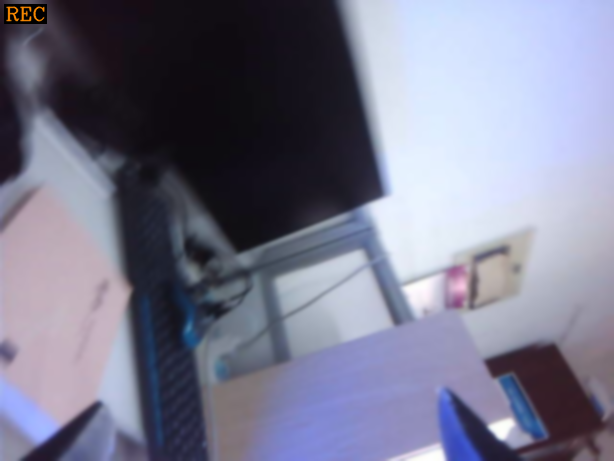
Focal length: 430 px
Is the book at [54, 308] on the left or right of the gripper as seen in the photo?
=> left
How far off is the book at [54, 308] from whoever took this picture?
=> 15.3 inches
